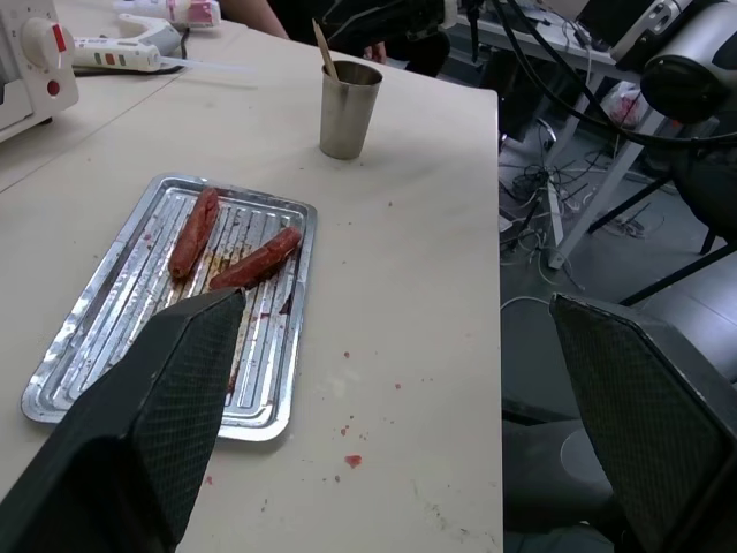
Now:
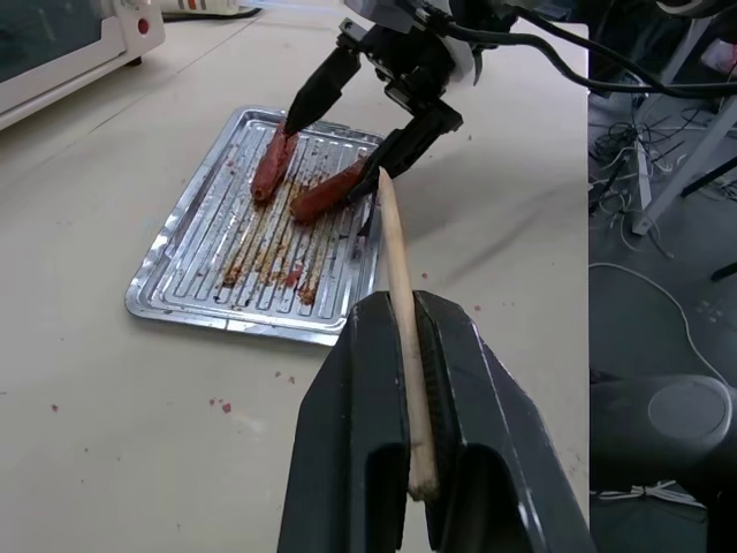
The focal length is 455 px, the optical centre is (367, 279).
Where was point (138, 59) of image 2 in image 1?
[49, 119]
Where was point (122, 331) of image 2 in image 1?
[19, 436]
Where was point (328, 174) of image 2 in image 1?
[250, 247]
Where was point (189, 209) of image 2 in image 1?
[100, 291]
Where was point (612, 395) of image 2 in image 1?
[529, 441]
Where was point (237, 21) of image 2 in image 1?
[160, 77]
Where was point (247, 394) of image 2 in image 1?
hidden
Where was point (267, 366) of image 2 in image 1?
hidden
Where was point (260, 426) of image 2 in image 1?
hidden
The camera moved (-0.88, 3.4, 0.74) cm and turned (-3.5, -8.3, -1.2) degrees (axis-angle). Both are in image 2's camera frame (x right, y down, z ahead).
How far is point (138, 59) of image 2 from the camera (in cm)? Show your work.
In image 1: (49, 119)
Lens distortion: small
Corrected for the turn = (49, 119) rotated by (3.5, 8.3, 1.2) degrees = (136, 96)
Parallax in y = 96 − 59 = 37 px
Pixels from centre = 96 − 279 = -183 px
Depth = (focal length × move down − pixels from centre × move ahead) / parallax = (455 × 3.4 − (-183) × 0.74) / 37 = (1547 − (-135.42)) / 37 = 1682.42 / 37 = 45.5 cm
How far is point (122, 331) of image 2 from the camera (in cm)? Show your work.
In image 1: (19, 436)
Lens distortion: small
Corrected for the turn = (19, 436) rotated by (3.5, 8.3, 1.2) degrees = (116, 387)
Parallax in y = 387 − 331 = 56 px
Pixels from centre = 387 − 279 = 108 px
Depth = (focal length × move down − pixels from centre × move ahead) / parallax = (455 × 3.4 − 108 × 0.74) / 56 = (1547 − 79.92) / 56 = 1467.08 / 56 = 26.2 cm
